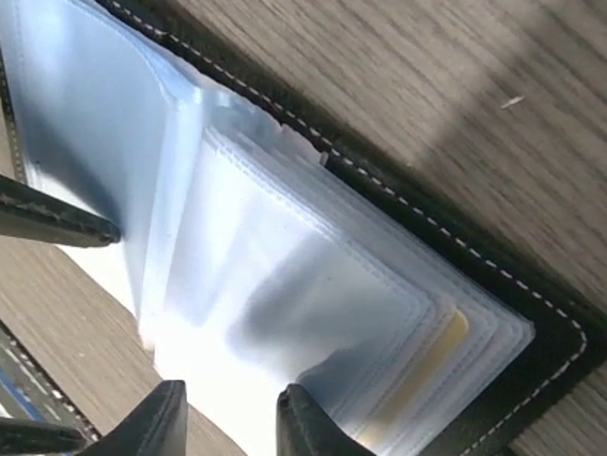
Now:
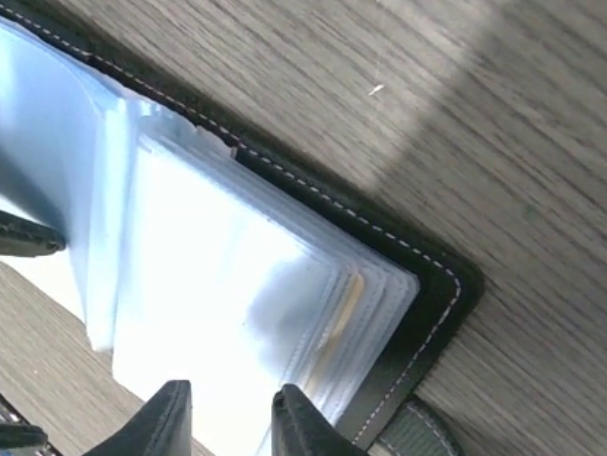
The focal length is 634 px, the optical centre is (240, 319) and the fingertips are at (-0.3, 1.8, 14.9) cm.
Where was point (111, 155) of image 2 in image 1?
[179, 149]
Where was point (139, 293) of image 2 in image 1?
[193, 295]
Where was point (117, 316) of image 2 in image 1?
[167, 314]
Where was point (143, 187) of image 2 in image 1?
[208, 188]
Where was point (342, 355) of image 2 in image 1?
[428, 398]
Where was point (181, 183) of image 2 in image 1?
[252, 187]
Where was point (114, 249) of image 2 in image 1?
[171, 248]
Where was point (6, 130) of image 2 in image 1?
[65, 110]
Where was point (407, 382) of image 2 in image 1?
[501, 433]
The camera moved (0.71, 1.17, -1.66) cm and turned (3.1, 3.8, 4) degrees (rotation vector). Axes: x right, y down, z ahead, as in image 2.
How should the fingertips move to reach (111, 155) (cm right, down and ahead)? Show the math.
Same point in image 1: (179, 149)
Lens distortion: small
Without the rotation = (179, 149) rotated by (-3.1, -3.8, -4) degrees = (127, 190)
Parallax in y = 190 - 155 = 35 px
Pixels from centre = 190 - 319 = -129 px
Depth = (focal length * move down - pixels from centre * move ahead) / parallax = (634 * 1.17 - (-129) * (-1.66)) / 35 = (741.78 - 214.14) / 35 = 527.64 / 35 = 15.1 cm
Right of the camera = (x - centre x) * depth / focal length = (111 - 240) * 15.1 / 634 = -3.1 cm
Down from the camera = (y - centre y) * depth / focal length = (155 - 319) * 15.1 / 634 = -3.9 cm
From the fingertips = (right, down, depth) - fingertips = (-3.1, -3.9, 15.1) - (-0.3, 1.8, 14.9) = (-2.8, -5.7, 0.2) cm
If I closed now, would that point be between the fingertips? no
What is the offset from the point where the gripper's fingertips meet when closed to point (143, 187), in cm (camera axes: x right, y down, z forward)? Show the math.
Same point in image 1: (208, 188)
Lens distortion: small
Without the rotation = (208, 188) rotated by (-3.1, -3.8, -4) degrees = (158, 227)
Parallax in y = 227 - 187 = 40 px
Pixels from centre = 227 - 319 = -92 px
Depth = (focal length * move down - pixels from centre * move ahead) / parallax = (634 * 1.17 - (-92) * (-1.66)) / 40 = (741.78 - 152.72) / 40 = 589.06 / 40 = 14.7 cm
Right of the camera = (x - centre x) * depth / focal length = (143 - 240) * 14.7 / 634 = -2.2 cm
Down from the camera = (y - centre y) * depth / focal length = (187 - 319) * 14.7 / 634 = -3.1 cm
From the fingertips = (right, down, depth) - fingertips = (-2.2, -3.1, 14.7) - (-0.3, 1.8, 14.9) = (-1.9, -4.9, -0.2) cm
If I closed now, would that point be between the fingertips? no
